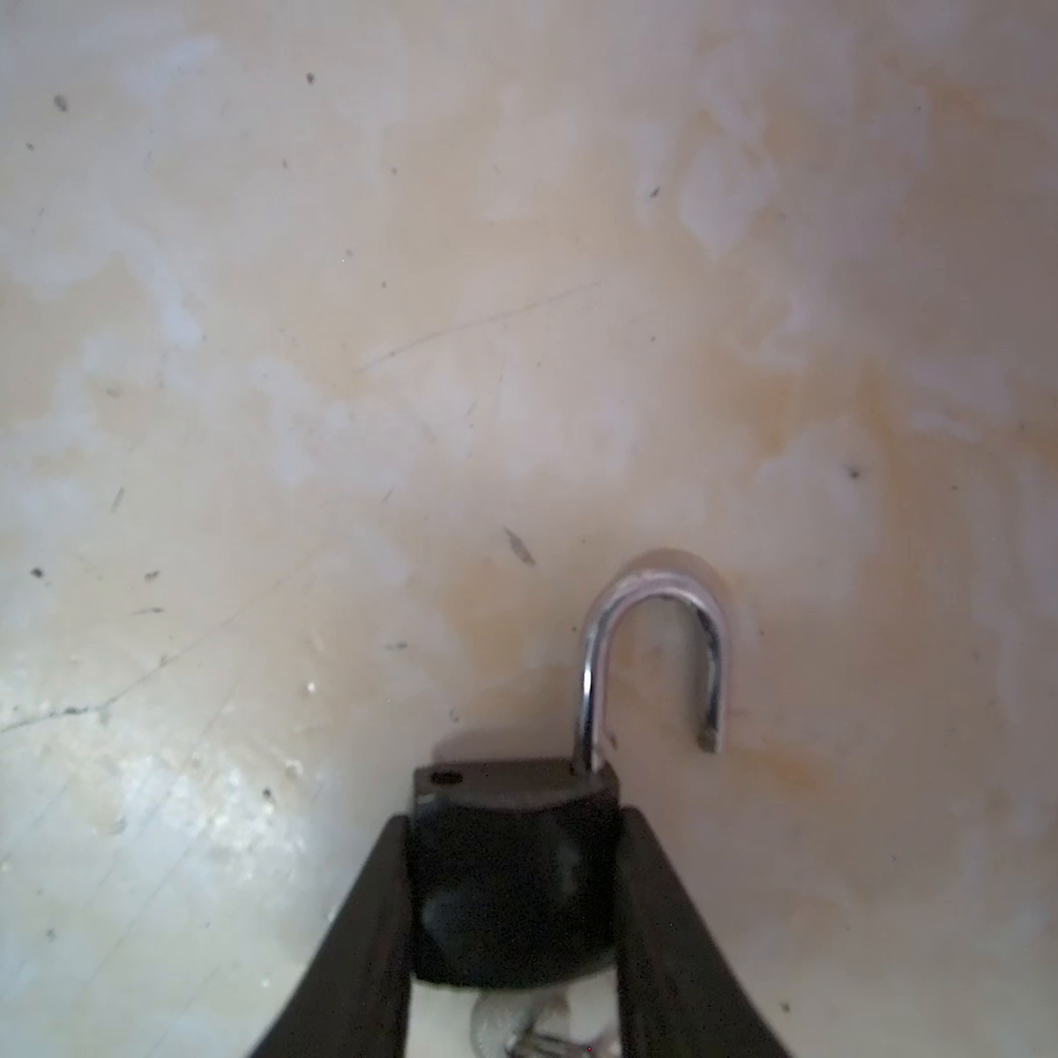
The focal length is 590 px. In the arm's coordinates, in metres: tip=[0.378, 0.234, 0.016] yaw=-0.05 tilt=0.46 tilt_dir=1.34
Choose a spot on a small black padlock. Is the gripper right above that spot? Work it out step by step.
Small black padlock: at (513, 824)
Going straight down, the gripper lands at: (497, 855)
Gap right in the image: about 0.001 m
Gap up in the image: about 0.010 m
Image right, in the arm's axes = (cos(yaw), sin(yaw)) = (cos(-0.05), sin(-0.05)) = (0.999, -0.050)
Image up, in the arm's axes = (-sin(yaw), cos(yaw)) = (0.050, 0.999)
Move = gap right * image right + gap up * image up = 0.001 * (0.999, -0.050) + 0.010 * (0.050, 0.999) = (0.001, 0.010) m
Target = tip + move = (0.378, 0.234) + (0.001, 0.010) = (0.379, 0.244) m
Distance to move = sqrt(0.001^2 + 0.010^2) = 0.010 m
Lined up (within 0.02 m)? 0.010 < 0.02, so yes
